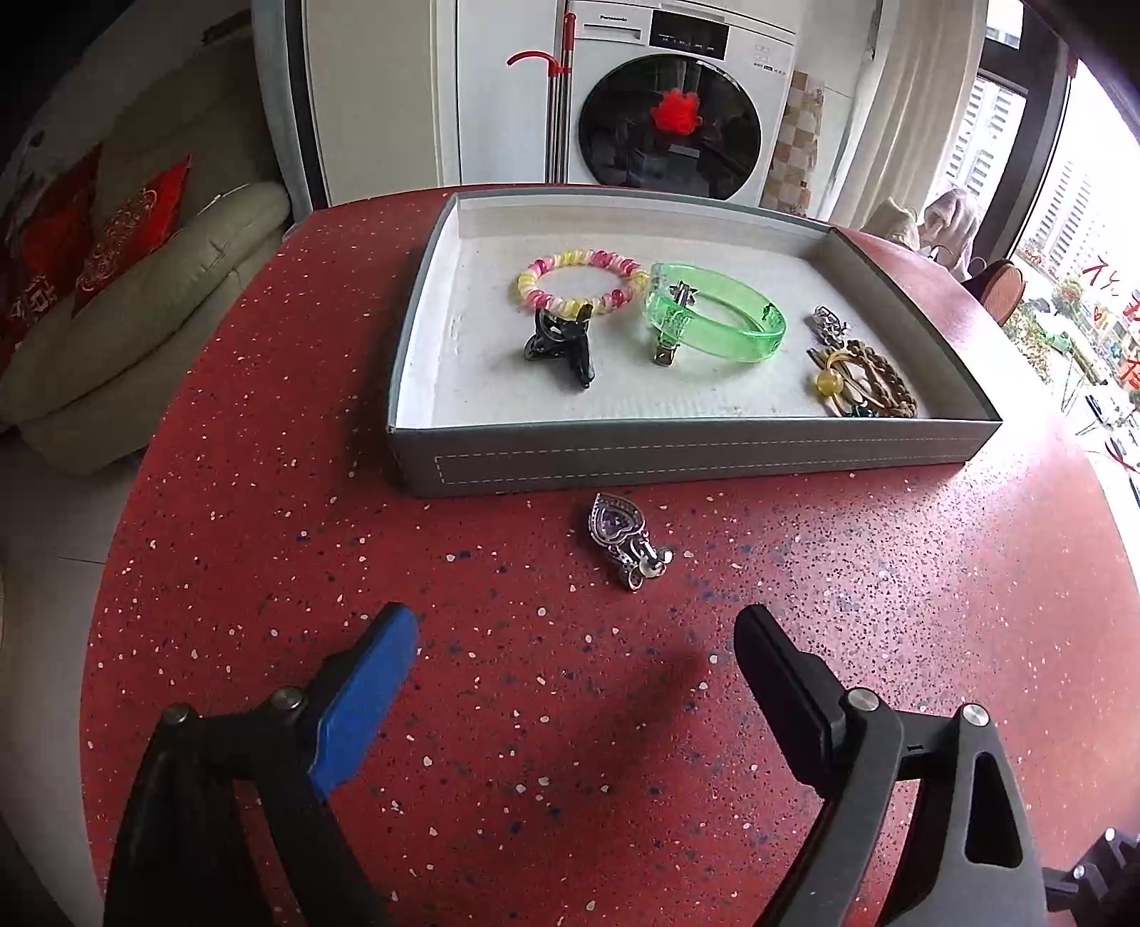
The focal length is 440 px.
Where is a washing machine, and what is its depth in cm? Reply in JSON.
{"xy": [670, 122], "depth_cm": 82.8}
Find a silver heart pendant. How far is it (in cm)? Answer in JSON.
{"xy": [628, 539], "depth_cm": 13.9}
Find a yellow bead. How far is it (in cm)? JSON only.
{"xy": [829, 383], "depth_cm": 18.3}
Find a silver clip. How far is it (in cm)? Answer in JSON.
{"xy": [831, 325], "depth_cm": 21.5}
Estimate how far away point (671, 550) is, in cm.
14.5
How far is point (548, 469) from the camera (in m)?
0.141
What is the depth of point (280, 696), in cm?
6.6
